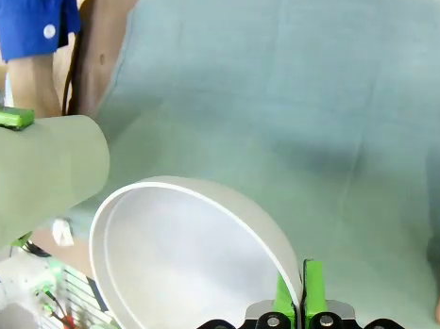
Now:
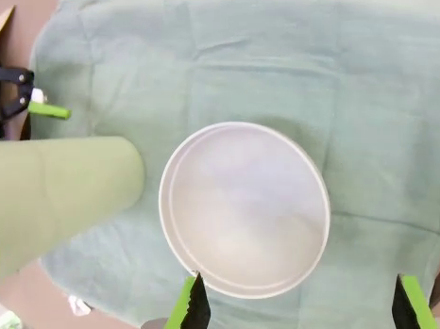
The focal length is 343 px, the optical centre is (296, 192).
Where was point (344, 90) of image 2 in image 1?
[389, 45]
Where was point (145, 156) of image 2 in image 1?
[232, 92]
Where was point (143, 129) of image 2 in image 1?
[232, 72]
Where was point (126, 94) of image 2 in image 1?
[218, 45]
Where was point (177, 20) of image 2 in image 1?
out of view
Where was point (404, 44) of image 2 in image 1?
[431, 15]
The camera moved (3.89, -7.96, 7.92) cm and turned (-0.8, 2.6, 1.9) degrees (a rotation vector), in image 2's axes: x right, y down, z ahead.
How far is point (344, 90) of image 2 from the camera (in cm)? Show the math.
Match in image 1: (389, 45)
Lens distortion: too large to triangulate
Depth ≈ 22.8 cm
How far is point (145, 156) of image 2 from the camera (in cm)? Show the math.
Match in image 1: (232, 92)
Lens distortion: too large to triangulate
Depth ≈ 27.1 cm
